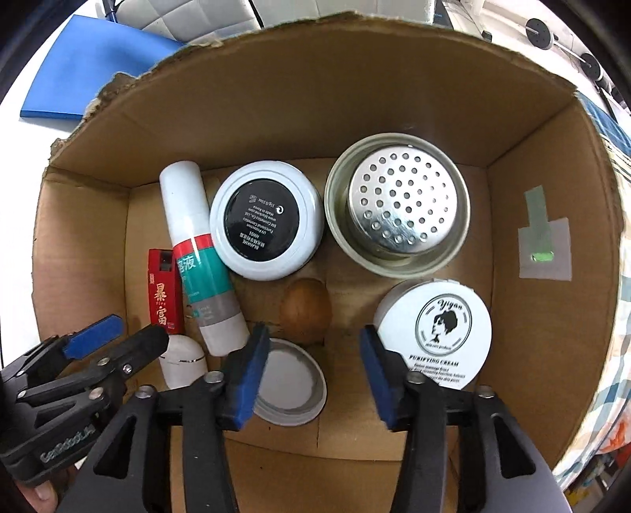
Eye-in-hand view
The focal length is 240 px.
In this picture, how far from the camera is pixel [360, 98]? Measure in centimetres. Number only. 8.6
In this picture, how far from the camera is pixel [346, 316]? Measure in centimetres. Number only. 14.9
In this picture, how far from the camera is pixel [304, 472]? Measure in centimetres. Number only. 14.3
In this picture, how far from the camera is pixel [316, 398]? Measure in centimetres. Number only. 13.4
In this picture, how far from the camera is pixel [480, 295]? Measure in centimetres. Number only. 13.0
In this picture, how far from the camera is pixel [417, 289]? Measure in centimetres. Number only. 10.4
